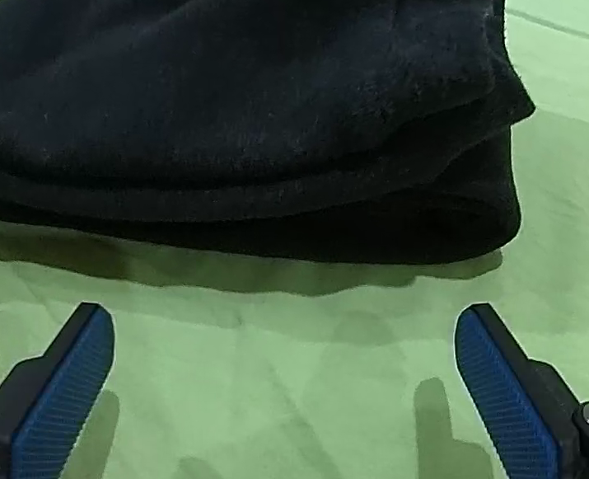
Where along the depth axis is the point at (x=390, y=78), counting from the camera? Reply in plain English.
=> 5.2 inches or so.
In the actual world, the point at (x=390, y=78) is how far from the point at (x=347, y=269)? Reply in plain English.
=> About 2.7 inches apart.
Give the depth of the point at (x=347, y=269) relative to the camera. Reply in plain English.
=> 6.8 inches or so.
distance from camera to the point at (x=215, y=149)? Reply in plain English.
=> Depth: 5.7 inches.
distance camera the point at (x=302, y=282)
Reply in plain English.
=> 6.7 inches or so.
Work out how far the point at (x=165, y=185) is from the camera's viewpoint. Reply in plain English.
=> It's roughly 5.9 inches from the lens.
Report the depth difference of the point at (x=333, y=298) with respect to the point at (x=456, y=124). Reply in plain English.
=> It's 1.3 inches farther away.
